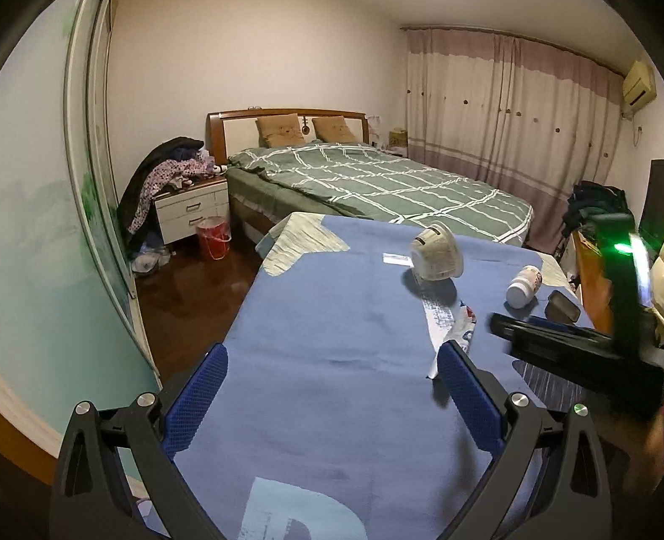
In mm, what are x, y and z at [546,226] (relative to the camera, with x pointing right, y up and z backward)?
(2378, 489, -2115)

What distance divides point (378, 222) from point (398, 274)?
0.480ft

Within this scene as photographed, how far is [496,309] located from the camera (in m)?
0.330

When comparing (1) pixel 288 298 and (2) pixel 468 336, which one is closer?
(2) pixel 468 336

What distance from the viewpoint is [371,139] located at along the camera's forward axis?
3.101m

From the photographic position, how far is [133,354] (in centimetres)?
70.7

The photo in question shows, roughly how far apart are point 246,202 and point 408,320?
163.2 centimetres

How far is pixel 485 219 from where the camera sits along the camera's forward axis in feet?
3.887

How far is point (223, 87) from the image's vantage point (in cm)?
168.2

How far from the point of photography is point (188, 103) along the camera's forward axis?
61.44 inches

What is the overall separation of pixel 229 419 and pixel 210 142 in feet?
7.454

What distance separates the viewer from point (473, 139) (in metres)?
2.496

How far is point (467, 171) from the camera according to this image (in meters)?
2.696

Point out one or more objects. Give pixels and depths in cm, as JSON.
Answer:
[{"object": "green checked cover", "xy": [374, 186], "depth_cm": 150.8}]

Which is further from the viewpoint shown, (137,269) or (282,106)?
(282,106)

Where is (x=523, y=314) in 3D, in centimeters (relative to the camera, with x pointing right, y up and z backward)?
(30.1, -6.8, -32.0)

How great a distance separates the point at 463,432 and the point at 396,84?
3890 millimetres

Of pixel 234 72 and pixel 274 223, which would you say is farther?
pixel 234 72
